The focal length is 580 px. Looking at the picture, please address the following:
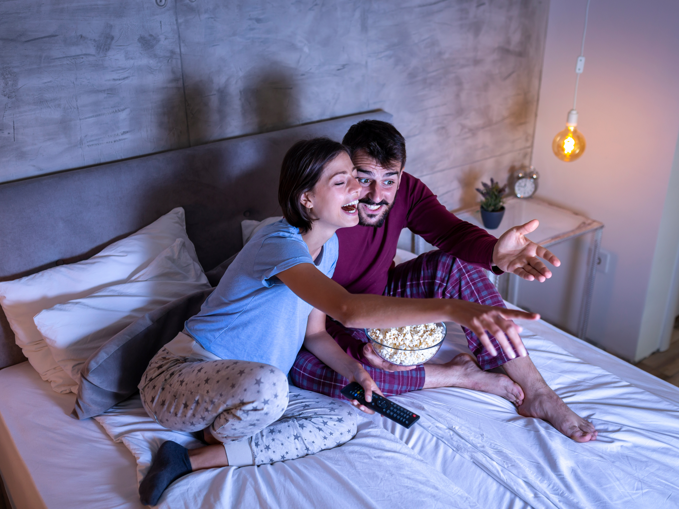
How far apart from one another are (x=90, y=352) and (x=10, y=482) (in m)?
0.38

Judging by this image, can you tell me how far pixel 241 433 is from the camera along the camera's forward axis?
129 centimetres

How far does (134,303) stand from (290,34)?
1.09 m

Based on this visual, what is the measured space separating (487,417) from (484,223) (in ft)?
4.31

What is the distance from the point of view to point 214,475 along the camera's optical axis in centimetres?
127

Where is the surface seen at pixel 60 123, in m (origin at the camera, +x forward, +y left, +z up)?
(1.71, 0.84, 0.39)

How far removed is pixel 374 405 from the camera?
139 centimetres

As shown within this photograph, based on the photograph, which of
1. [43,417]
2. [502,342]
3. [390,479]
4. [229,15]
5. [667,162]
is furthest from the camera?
[667,162]

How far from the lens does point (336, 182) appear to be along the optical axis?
4.68 ft

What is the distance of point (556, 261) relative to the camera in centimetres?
142

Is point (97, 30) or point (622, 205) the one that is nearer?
point (97, 30)

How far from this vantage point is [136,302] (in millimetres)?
1672

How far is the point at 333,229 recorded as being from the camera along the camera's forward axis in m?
1.48

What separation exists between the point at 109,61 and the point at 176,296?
739 millimetres

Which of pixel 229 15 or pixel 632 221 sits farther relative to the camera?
pixel 632 221

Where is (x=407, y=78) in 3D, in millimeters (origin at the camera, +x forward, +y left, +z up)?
(2422, -286, 741)

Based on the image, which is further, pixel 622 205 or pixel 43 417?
pixel 622 205

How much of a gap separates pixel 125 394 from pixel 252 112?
1076 mm

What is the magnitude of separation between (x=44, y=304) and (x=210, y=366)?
633mm

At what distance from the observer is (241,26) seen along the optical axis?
1942 mm

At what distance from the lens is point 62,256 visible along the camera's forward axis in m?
1.73

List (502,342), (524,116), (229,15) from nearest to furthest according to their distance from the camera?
(502,342) < (229,15) < (524,116)

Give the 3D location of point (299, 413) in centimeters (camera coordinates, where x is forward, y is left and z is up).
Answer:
(145, 10, -40)
